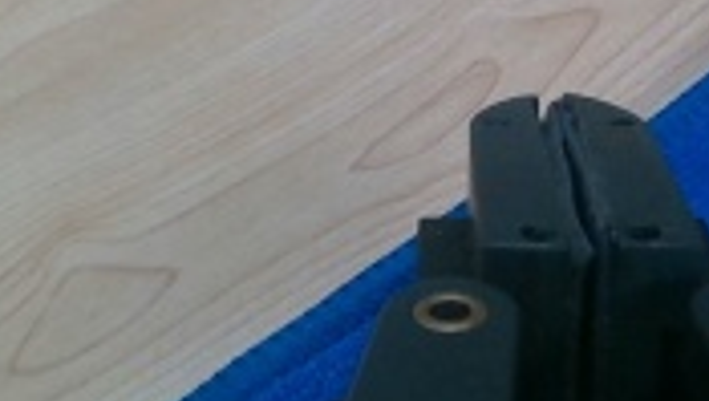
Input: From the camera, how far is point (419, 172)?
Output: 0.169 meters
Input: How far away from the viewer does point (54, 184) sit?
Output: 0.176 meters
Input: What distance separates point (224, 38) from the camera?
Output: 0.187 meters
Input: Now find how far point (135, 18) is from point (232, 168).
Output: 0.044 meters
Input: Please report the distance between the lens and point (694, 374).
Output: 0.071 meters
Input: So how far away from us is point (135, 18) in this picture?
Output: 0.191 meters
